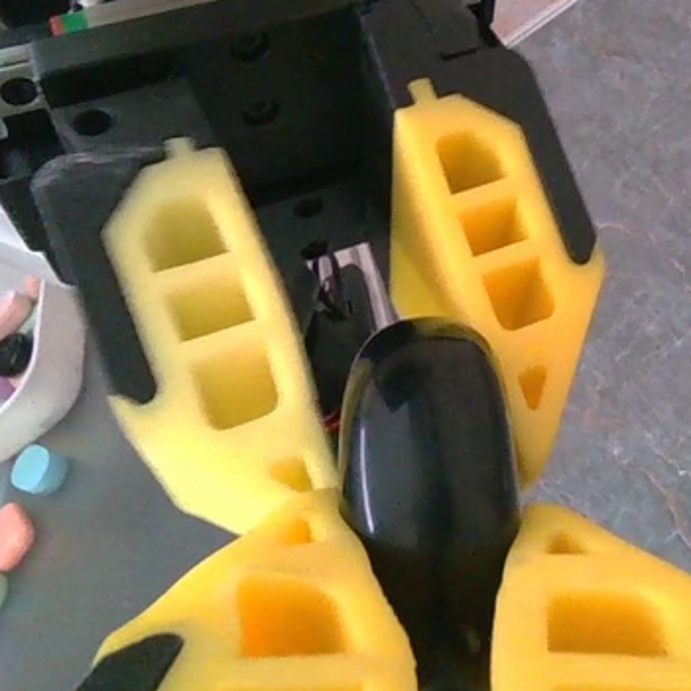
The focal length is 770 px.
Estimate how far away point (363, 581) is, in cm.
7.2
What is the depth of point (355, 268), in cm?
63.3
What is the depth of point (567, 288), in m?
0.12
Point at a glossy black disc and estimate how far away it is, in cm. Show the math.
Position in the image: (430, 463)
Edges: (348, 524), (519, 512)
Size in pixels = √((519 - 348)² + (524 - 512)²) = 171 px
True size ≈ 1.8 cm
Distance from the camera = focal length × true size / size in pixels = 770 × 1.8 / 171 = 8.1 cm
